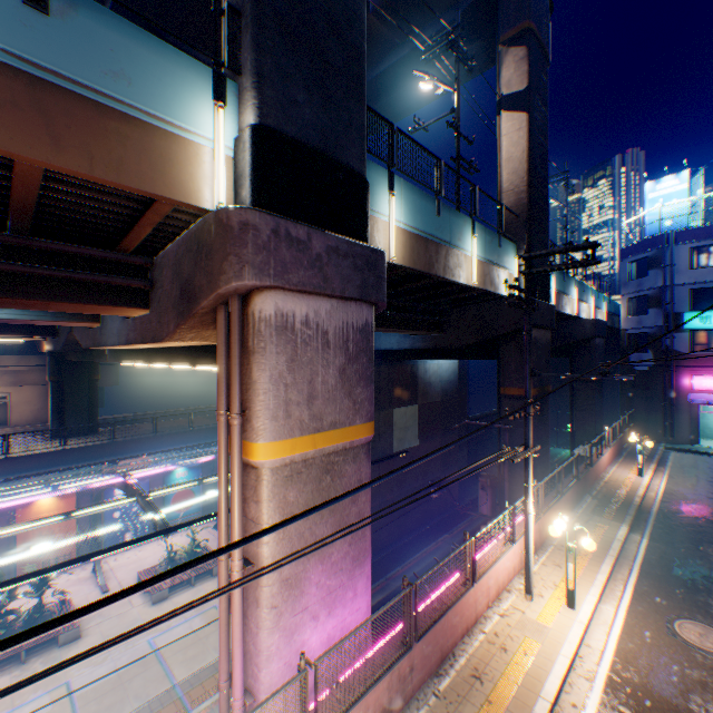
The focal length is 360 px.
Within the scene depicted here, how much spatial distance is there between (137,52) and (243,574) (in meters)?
9.23

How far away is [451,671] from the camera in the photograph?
7531mm

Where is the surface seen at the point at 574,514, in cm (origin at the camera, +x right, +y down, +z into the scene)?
(907, 657, 1485)

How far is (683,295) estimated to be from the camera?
85.9ft

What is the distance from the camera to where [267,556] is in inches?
260

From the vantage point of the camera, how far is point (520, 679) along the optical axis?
734 cm

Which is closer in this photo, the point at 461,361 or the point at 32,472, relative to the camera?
the point at 32,472

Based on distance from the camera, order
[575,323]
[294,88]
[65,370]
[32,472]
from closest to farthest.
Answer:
[294,88], [32,472], [575,323], [65,370]

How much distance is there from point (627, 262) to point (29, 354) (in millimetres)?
56211

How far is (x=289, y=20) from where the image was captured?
685 centimetres

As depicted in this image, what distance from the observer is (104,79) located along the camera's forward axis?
5.28m

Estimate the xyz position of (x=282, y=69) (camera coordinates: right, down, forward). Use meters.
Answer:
(-1.40, -5.42, 6.74)

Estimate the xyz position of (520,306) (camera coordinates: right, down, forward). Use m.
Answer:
(4.47, -1.35, 9.69)

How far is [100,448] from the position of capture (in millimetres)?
22453

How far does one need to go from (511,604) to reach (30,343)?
152 ft

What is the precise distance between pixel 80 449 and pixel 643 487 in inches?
1236

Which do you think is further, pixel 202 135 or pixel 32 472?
pixel 32 472

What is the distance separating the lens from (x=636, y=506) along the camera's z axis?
1562 centimetres

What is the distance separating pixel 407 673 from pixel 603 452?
1846 centimetres

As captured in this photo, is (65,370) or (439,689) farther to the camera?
(65,370)

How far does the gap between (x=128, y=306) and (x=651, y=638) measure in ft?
48.9

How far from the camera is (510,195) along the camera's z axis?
1698 centimetres

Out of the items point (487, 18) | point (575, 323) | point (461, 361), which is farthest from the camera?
point (461, 361)
